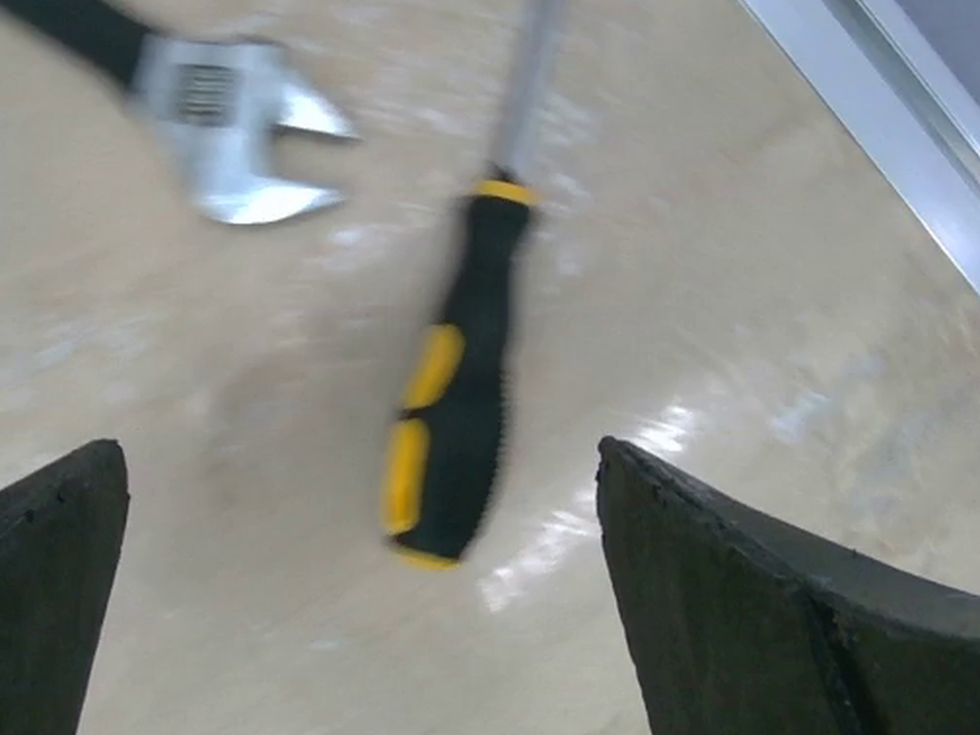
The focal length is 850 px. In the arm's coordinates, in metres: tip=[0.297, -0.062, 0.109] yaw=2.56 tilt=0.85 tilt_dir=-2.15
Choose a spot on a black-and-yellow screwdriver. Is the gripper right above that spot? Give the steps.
Black-and-yellow screwdriver: at (448, 422)
Where the gripper would land: (365, 423)
Gap right in the picture ≈ 0.020 m
Gap up in the picture ≈ 0.002 m
Picture right, in the arm's axes = (cos(yaw), sin(yaw)) = (cos(2.56), sin(2.56)) = (-0.836, 0.549)
Picture up, in the arm's axes = (-sin(yaw), cos(yaw)) = (-0.549, -0.836)
Move = gap right * picture right + gap up * picture up = 0.020 * (-0.836, 0.549) + 0.002 * (-0.549, -0.836) = (-0.018, 0.009) m
New position = tip + move = (0.297, -0.062) + (-0.018, 0.009) = (0.279, -0.053) m
Distance to move = sqrt((-0.018)^2 + 0.009^2) = 0.02012 m
Lined up (within 0.02 m)? 0.02012 >= 0.02, so no
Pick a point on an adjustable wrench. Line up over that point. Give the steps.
Adjustable wrench: at (205, 92)
Where the gripper would land: (365, 423)
Gap right in the picture ≈ -0.044 m
Gap up in the picture ≈ 0.090 m
Picture right, in the arm's axes = (cos(yaw), sin(yaw)) = (cos(2.56), sin(2.56)) = (-0.836, 0.549)
Picture up, in the arm's axes = (-sin(yaw), cos(yaw)) = (-0.549, -0.836)
Move = gap right * picture right + gap up * picture up = -0.044 * (-0.836, 0.549) + 0.090 * (-0.549, -0.836) = (-0.013, -0.099) m
New position = tip + move = (0.297, -0.062) + (-0.013, -0.099) = (0.284, -0.161) m
Distance to move = sqrt((-0.013)^2 + (-0.099)^2) = 0.100 m
Lined up already (within 0.02 m)? 0.100 >= 0.02, so no
